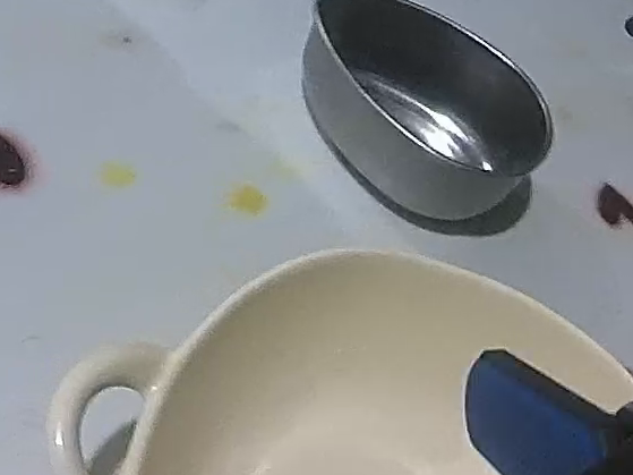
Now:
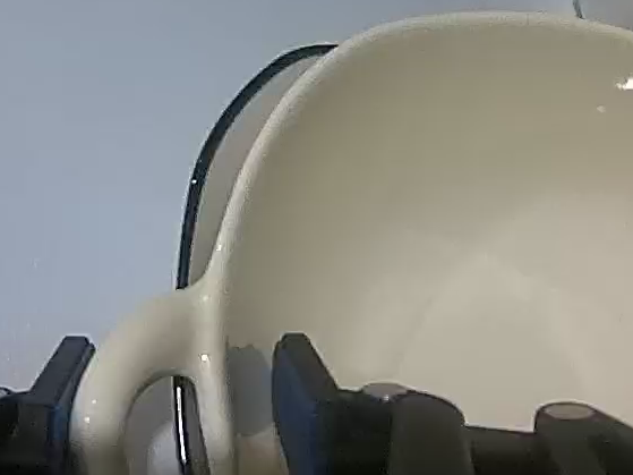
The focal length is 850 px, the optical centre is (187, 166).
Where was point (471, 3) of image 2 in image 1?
out of view
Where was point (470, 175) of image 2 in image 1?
out of view
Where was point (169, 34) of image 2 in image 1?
out of view
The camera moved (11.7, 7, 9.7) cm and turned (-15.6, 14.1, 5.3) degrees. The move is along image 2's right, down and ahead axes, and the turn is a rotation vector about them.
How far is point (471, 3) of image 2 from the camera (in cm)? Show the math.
Same point in image 1: out of view, so can't triangulate
Depth by eye ≈ 28.9 cm
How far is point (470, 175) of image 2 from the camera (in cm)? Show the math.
Same point in image 1: out of view, so can't triangulate
Depth by eye ≈ 19.4 cm
